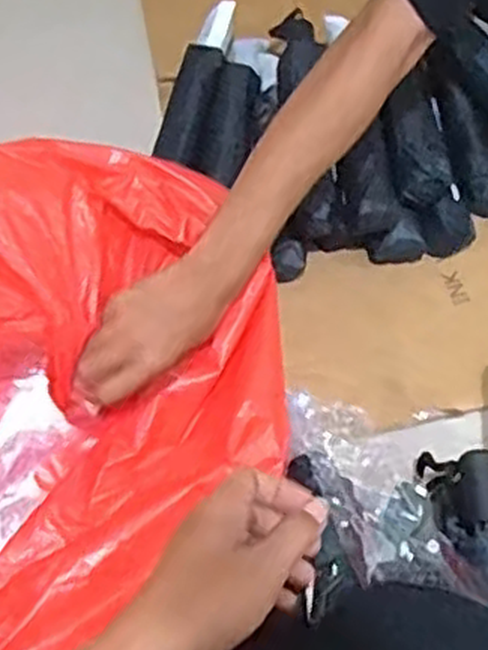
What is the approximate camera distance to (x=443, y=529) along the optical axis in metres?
0.706

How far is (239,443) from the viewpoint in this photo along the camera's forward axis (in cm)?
69.6

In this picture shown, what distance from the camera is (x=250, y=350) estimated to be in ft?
2.450

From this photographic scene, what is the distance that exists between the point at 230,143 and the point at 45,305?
1.076 feet

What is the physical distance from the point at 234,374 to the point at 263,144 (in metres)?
0.196

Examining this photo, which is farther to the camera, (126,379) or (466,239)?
(466,239)

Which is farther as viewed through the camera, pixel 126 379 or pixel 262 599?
pixel 126 379

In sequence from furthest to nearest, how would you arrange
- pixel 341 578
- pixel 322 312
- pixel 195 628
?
pixel 322 312 → pixel 341 578 → pixel 195 628

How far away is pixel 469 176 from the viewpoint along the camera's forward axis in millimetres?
912

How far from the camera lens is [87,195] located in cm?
72.6

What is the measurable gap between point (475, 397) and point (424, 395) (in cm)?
5.3

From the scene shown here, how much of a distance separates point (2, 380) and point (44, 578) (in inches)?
8.63

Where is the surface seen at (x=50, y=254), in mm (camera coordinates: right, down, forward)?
(-152, -56, 692)

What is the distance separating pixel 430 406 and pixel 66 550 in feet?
1.188

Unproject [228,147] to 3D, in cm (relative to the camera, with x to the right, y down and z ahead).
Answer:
(-1.6, -19.1, 92.9)

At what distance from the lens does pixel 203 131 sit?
927mm

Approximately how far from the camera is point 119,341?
70.2 cm

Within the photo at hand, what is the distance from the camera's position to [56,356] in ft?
2.329

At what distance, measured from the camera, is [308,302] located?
870mm

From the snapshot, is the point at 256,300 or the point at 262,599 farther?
the point at 256,300

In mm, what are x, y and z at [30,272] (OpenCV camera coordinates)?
(-166, -42, 688)

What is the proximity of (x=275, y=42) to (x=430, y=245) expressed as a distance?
32.0 centimetres

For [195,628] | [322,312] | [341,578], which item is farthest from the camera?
[322,312]
